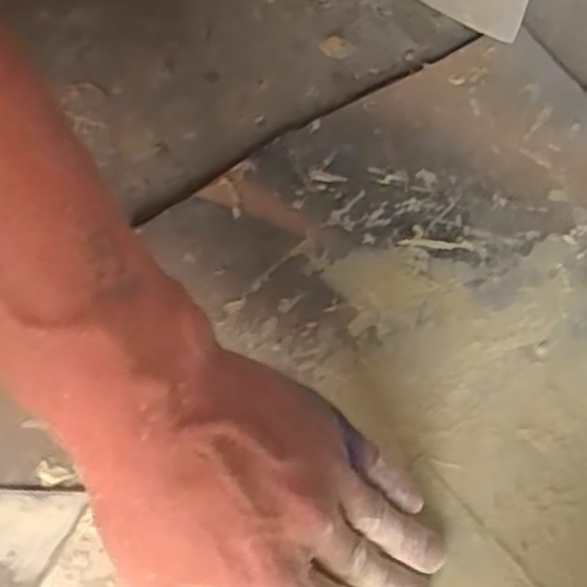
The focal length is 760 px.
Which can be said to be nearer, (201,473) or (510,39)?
(201,473)

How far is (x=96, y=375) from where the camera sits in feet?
0.867

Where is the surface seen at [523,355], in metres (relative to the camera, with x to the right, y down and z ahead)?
(0.118, 0.032, 0.384)

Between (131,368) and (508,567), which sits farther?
(508,567)

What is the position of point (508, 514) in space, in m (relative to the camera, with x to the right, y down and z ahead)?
(0.101, 0.103, 0.361)

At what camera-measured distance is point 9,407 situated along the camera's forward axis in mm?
407

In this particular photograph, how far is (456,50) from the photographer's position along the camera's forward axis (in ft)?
1.484

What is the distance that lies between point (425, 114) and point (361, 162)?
0.051 meters

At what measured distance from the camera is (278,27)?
477 mm

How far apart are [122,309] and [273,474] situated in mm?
81

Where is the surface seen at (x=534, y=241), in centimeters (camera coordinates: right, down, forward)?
(13.3, -2.8, 40.5)

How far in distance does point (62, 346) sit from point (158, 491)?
0.064 m

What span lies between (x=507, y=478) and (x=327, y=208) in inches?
6.69

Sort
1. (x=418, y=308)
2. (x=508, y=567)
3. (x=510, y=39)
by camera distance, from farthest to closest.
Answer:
(x=510, y=39) → (x=418, y=308) → (x=508, y=567)

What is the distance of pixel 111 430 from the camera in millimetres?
277

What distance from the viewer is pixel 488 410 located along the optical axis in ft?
1.235

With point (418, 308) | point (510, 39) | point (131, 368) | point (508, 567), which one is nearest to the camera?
point (131, 368)

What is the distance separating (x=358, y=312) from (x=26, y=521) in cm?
17.8

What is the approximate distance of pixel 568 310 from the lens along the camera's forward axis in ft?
1.278

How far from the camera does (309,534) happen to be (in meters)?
0.294

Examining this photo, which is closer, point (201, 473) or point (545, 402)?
point (201, 473)

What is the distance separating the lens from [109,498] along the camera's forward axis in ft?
0.947

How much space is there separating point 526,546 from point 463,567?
0.101ft
